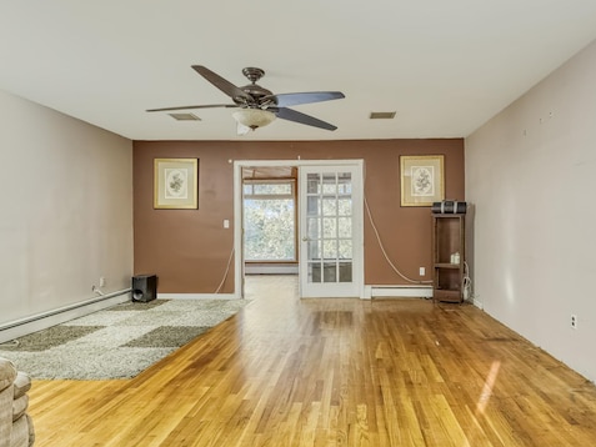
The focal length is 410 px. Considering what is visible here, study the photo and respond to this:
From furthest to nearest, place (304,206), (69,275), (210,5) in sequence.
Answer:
(304,206)
(69,275)
(210,5)

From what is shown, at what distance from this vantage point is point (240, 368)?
3.07 metres

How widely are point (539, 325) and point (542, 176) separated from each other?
1.31 m

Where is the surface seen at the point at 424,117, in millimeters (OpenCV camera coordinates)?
(1511, -1255, 4791)

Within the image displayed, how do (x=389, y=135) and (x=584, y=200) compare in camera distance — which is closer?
(x=584, y=200)

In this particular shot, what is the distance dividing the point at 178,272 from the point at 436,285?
3865mm

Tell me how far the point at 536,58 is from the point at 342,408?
2897mm

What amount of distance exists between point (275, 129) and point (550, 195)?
334cm

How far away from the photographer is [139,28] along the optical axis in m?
2.75

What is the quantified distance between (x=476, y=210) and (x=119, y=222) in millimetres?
5025

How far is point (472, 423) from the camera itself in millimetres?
2090

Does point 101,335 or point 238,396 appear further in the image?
point 101,335

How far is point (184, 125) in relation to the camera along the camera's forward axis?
5.36m

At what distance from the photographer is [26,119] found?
4.32 meters

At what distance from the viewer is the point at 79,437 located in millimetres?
2092

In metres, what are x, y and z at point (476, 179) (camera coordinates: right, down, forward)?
(2.41, -0.59, 5.34)

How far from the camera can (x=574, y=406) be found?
89.5 inches

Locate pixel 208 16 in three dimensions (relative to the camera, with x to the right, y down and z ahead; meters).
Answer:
(-0.55, -1.27, 2.57)

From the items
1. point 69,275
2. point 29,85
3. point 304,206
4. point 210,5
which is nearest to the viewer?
point 210,5

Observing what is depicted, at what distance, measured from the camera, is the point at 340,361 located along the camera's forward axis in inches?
126

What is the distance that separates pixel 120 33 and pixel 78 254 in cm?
318

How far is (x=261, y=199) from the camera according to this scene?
9858 mm

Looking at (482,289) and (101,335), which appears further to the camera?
(482,289)
